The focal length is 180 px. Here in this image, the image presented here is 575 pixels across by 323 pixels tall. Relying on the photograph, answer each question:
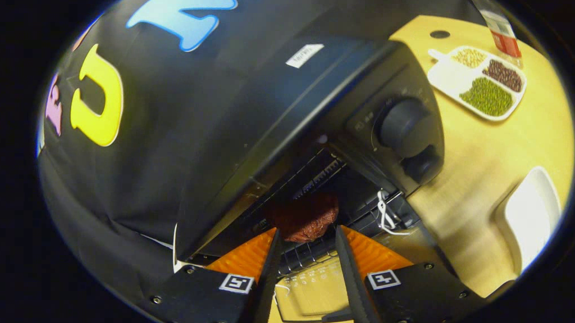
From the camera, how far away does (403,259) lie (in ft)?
0.249

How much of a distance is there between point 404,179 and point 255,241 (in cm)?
13.9

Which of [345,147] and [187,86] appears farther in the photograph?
[187,86]

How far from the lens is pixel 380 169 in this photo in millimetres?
116

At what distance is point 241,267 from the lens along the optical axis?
3.44 inches

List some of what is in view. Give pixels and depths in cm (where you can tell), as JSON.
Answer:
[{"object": "wire rack", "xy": [306, 255]}, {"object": "oven door", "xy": [307, 292]}, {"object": "electric oven", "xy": [302, 118], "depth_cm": 8.1}]

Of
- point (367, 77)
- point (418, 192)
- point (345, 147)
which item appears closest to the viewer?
point (367, 77)

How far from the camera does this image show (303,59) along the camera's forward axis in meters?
0.119

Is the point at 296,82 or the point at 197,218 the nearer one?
the point at 296,82

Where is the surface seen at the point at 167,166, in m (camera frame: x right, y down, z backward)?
(-0.332, 0.019, -0.412)

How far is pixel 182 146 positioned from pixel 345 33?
47.7cm

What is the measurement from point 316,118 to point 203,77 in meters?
0.336

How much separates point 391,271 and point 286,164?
0.086m

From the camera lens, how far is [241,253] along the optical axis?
0.336 feet

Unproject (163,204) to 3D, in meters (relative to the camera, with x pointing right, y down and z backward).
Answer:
(-0.411, 0.162, -0.473)

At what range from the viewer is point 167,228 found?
19.41 inches

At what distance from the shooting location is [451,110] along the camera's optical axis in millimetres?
163

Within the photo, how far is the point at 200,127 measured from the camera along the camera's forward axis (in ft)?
1.212
